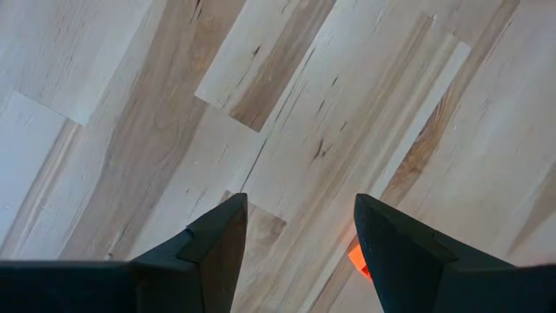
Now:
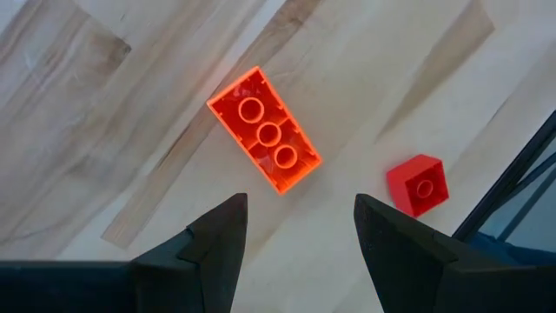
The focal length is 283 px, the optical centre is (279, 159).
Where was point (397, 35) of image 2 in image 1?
[514, 157]
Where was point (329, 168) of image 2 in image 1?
hidden
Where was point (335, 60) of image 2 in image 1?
[455, 193]
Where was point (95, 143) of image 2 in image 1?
[264, 297]
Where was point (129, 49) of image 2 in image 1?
[284, 223]
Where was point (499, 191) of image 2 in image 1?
out of view
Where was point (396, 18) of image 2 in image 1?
[511, 144]
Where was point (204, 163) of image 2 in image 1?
[348, 301]
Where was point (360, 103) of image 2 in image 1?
[485, 226]
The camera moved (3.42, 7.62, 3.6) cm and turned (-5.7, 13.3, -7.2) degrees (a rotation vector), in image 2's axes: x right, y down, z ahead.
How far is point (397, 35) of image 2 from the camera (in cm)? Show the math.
Match in image 1: (514, 157)
Lens distortion: small
Corrected for the turn = (514, 157) rotated by (5.7, -13.3, 7.2) degrees = (420, 153)
Disparity in y = 153 − 35 = 118 px
Pixels from centre = 153 − 159 = -6 px
Depth = (focal length × move down − pixels from centre × move ahead) / disparity = (283 × 7.62 − (-6) × 3.6) / 118 = (2156.46 − (-21.6)) / 118 = 2178.06 / 118 = 18.5 cm
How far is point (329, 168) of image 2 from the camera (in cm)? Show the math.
Match in image 1: hidden, so can't triangulate
Depth ≈ 19.2 cm
